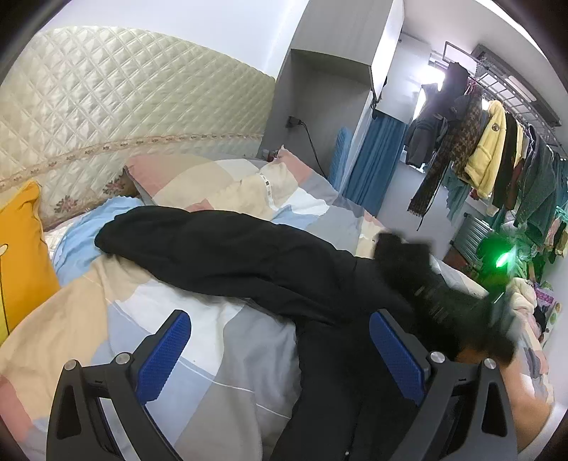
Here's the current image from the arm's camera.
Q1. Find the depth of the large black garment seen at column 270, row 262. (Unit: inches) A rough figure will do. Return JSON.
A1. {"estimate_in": 13}

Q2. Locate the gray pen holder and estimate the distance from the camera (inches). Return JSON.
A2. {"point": null, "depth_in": null}

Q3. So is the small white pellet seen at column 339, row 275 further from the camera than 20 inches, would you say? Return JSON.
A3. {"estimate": null}

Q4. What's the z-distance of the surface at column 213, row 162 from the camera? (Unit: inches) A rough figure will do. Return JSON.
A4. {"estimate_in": 24}

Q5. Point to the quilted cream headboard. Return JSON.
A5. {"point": [117, 117]}

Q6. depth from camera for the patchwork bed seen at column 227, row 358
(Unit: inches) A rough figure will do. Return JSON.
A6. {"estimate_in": 9}

